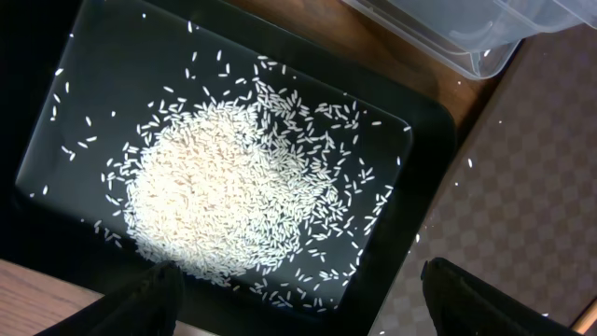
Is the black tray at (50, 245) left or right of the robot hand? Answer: Left, judging by the image.
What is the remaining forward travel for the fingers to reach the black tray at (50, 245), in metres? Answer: I'd say 0.084 metres.
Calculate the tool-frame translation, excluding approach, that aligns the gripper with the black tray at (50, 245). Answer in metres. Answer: The gripper should go 0.165 metres to the left and 0.061 metres down.
